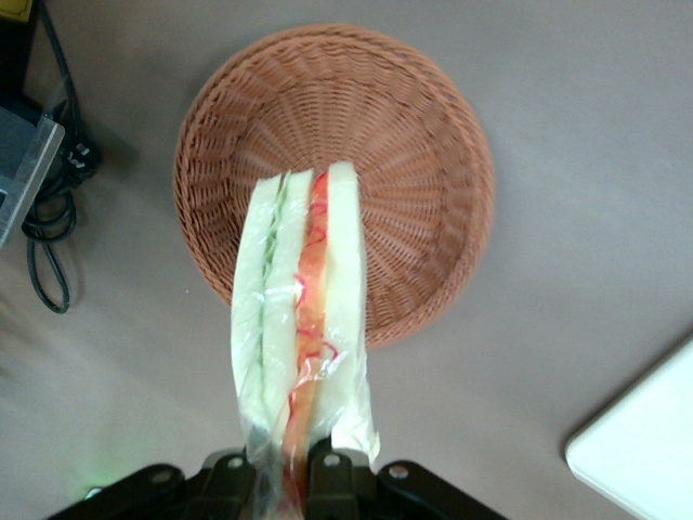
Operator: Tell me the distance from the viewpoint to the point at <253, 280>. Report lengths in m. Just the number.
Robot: 0.141
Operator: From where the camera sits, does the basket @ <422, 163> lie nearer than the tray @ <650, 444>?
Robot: yes
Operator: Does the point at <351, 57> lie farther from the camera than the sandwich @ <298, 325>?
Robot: yes
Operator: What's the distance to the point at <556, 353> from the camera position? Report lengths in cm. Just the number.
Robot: 44.8
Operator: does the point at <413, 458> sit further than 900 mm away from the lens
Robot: no
